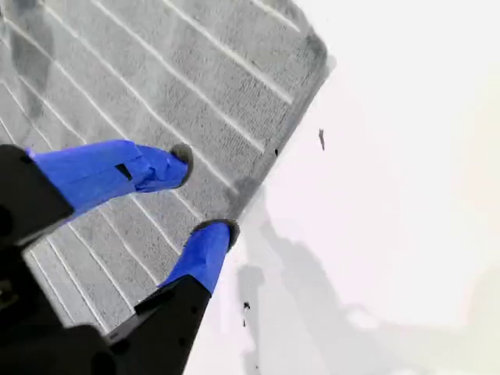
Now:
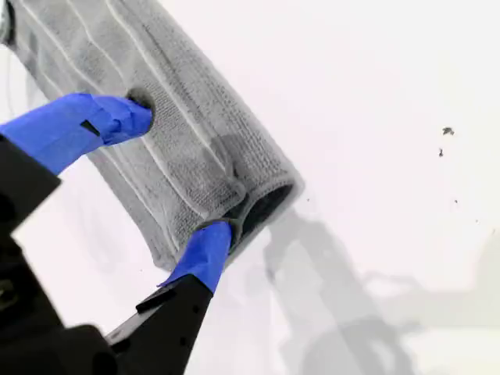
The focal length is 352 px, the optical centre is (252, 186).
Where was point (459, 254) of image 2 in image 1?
out of view
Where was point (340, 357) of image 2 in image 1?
out of view
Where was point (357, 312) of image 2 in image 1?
out of view
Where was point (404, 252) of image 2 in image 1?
out of view
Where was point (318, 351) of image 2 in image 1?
out of view
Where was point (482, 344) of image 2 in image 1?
out of view
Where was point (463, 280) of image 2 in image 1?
out of view
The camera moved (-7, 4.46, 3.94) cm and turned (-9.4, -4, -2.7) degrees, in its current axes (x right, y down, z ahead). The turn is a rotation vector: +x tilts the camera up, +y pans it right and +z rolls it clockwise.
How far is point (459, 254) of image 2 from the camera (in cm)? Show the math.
Match in image 1: out of view, so can't triangulate
Estimated depth ≈ 14.1 cm
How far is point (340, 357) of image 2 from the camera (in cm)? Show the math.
Match in image 1: out of view, so can't triangulate
Estimated depth ≈ 17.6 cm
